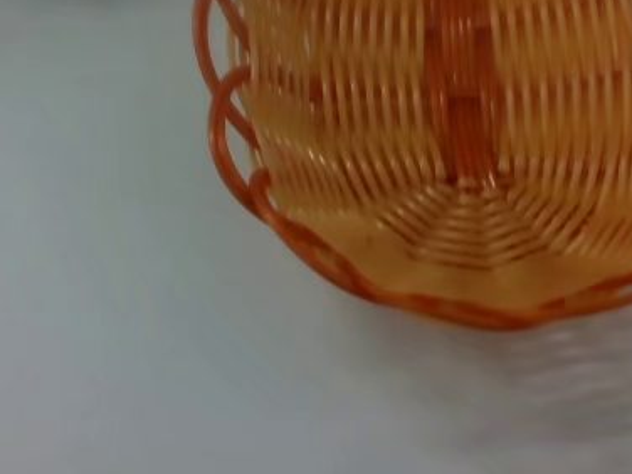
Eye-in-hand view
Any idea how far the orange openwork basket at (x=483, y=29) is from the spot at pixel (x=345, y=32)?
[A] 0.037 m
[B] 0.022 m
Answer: A
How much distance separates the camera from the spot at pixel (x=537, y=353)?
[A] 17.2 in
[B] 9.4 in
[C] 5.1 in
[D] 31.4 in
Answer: B
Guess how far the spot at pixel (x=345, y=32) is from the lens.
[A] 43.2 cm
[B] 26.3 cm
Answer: B
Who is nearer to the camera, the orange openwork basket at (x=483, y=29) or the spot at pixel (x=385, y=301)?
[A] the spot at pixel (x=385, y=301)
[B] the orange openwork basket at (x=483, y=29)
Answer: A
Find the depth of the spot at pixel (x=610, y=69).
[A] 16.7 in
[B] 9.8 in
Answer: B
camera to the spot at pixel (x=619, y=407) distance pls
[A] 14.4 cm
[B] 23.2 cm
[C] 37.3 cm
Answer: B
